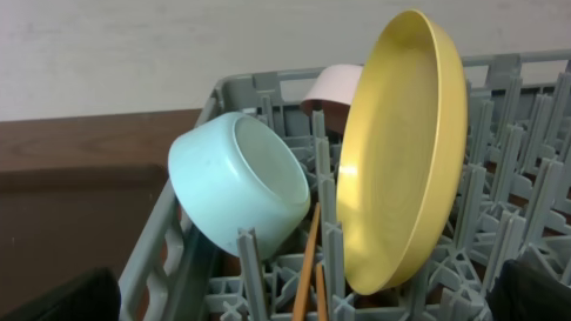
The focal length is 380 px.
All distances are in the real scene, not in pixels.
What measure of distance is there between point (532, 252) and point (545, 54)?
0.855 ft

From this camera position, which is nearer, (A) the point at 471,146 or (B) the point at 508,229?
(B) the point at 508,229

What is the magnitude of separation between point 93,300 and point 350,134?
0.922 ft

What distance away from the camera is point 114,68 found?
23.78 inches

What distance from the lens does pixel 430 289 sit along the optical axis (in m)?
0.273

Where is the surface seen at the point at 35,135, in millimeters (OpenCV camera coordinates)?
(-383, -38, 597)

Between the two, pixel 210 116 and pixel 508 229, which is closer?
pixel 508 229

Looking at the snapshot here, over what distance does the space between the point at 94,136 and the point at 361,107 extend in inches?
16.77

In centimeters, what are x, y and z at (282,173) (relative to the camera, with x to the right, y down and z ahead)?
(-0.2, 1.0, 29.0)

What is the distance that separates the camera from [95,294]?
0.286 feet

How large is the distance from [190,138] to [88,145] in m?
0.348

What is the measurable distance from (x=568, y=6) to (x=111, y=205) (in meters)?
0.661

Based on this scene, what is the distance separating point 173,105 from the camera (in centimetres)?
63.0

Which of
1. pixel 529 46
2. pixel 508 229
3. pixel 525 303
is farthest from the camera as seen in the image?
pixel 529 46

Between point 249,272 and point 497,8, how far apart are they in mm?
524

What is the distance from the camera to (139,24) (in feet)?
1.860

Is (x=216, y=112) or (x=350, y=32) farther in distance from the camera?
(x=350, y=32)

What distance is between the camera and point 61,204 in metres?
0.432

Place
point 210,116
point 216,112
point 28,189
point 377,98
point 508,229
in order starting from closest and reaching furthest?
point 508,229 < point 377,98 < point 210,116 < point 216,112 < point 28,189

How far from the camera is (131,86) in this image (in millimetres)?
618

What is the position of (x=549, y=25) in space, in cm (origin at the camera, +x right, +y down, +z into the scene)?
(38.7, -19.8, 53.8)

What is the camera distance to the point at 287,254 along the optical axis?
32.2 cm

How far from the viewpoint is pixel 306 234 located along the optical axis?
32.3cm
